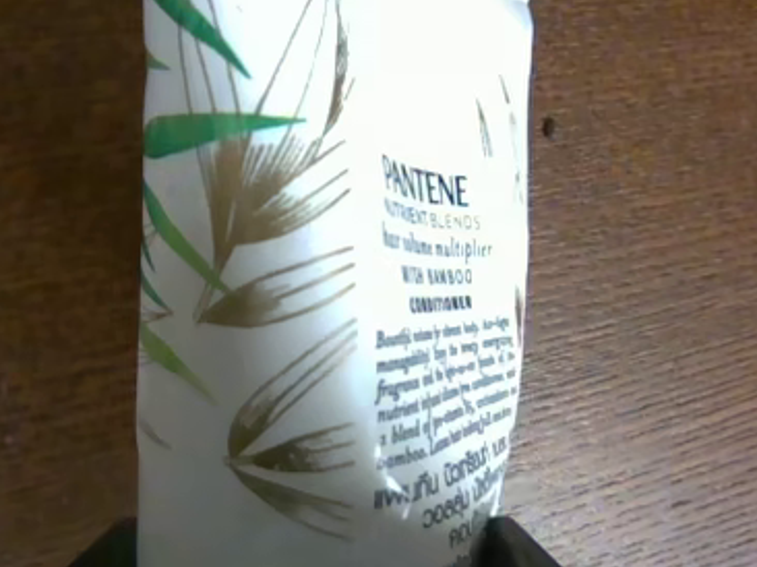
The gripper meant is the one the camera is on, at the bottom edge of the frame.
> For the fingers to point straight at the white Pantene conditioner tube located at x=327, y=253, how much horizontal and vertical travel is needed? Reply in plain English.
Pointing the fingers straight at the white Pantene conditioner tube located at x=327, y=253 calls for a shift of 0.3 cm right and 4.7 cm up.
